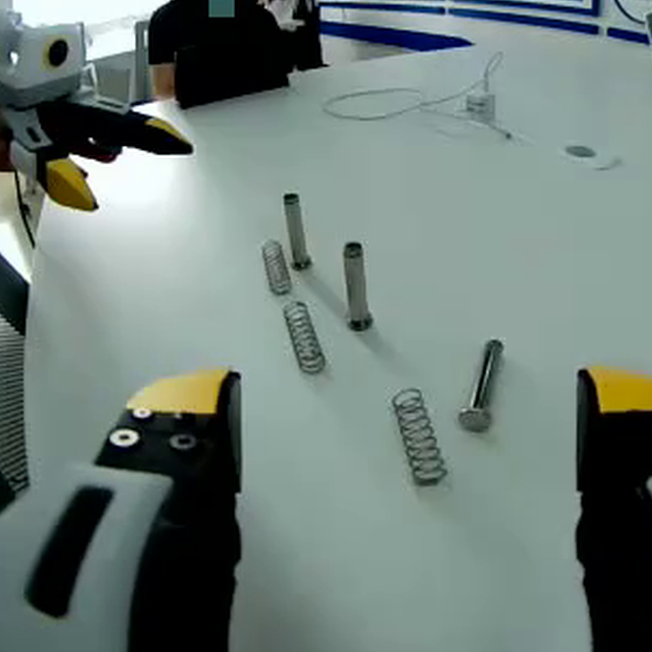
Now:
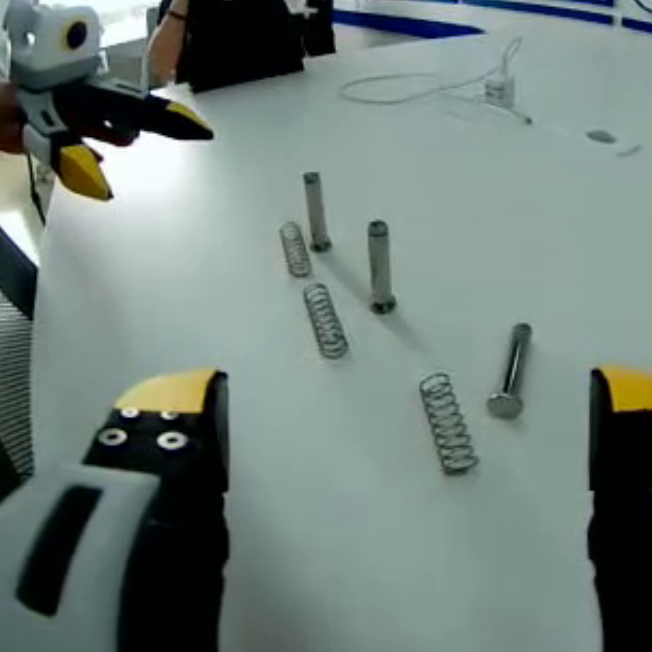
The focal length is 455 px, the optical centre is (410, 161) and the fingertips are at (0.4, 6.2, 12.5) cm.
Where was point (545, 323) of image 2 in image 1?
[516, 337]
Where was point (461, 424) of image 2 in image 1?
[432, 438]
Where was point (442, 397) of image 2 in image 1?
[414, 411]
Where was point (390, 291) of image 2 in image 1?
[366, 309]
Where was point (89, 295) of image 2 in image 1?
[79, 309]
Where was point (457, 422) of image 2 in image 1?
[428, 436]
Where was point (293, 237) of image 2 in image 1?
[274, 255]
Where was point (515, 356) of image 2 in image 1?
[486, 371]
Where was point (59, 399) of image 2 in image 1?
[51, 411]
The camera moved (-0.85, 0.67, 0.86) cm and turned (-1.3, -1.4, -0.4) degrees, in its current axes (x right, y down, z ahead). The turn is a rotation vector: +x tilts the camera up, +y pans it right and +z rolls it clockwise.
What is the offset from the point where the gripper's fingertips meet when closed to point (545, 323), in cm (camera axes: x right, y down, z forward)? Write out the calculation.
In image 1: (516, 337)
Lens distortion: too large to triangulate
Depth by eye: about 24.7 cm
Right of the camera: about 7.9 cm
Down from the camera: about 9.5 cm
Offset = (right, down, depth) - fingertips = (7.9, 9.5, 24.7) - (0.4, 6.2, 12.5) = (7.5, 3.3, 12.2) cm
Between the fingers? no
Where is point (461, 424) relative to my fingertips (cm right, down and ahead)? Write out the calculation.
In image 1: (432, 438)
Lens distortion: too large to triangulate
Depth by eye: about 18.4 cm
Right of the camera: about 2.4 cm
Down from the camera: about 12.2 cm
Offset = (right, down, depth) - fingertips = (2.4, 12.2, 18.4) - (0.4, 6.2, 12.5) = (2.0, 6.0, 5.9) cm
Between the fingers? no
